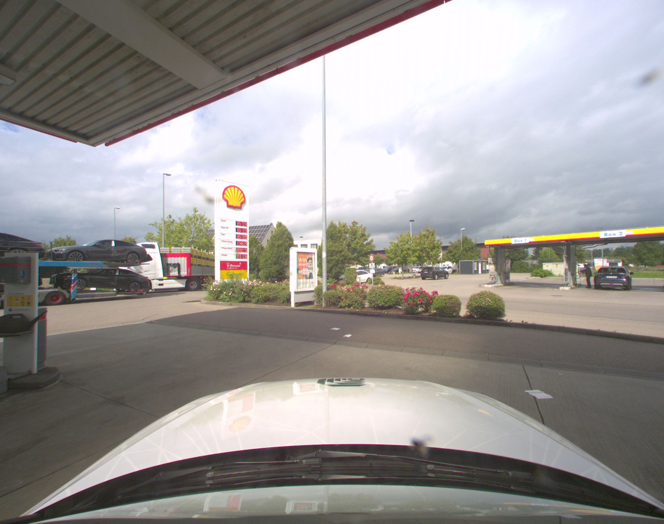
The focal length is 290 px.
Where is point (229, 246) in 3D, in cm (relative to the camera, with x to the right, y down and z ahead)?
(-619, -95, 1763)

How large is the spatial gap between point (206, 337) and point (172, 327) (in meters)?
2.42

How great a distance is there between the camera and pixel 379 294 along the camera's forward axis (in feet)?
34.0

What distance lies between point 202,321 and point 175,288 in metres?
16.3

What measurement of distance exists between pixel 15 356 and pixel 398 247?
37.3 metres

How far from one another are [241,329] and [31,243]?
1411 centimetres

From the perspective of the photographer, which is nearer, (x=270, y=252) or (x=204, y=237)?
(x=270, y=252)

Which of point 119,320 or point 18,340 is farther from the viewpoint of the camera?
point 119,320

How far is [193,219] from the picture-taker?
6268cm

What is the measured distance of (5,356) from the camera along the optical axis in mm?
4180

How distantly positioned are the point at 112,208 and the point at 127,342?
52.3 metres

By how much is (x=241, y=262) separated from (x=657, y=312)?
62.9 feet

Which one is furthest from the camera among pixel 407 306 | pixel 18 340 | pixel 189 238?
pixel 189 238

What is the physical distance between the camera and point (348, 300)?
11.5 meters

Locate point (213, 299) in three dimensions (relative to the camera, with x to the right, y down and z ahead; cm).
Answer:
(-636, 198, 1564)

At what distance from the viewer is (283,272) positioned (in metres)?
32.6

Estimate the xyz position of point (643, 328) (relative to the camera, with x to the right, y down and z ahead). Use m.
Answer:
(8.42, 1.79, 7.63)

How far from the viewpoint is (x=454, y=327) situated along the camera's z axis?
24.9ft

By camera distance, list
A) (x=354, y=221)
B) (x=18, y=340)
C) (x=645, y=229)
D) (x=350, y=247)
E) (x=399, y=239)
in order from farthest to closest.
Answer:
(x=399, y=239) → (x=354, y=221) → (x=350, y=247) → (x=645, y=229) → (x=18, y=340)

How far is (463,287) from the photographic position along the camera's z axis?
22187 mm

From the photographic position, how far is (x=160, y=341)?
274 inches

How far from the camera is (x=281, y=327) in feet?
27.0

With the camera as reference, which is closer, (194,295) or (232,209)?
(232,209)
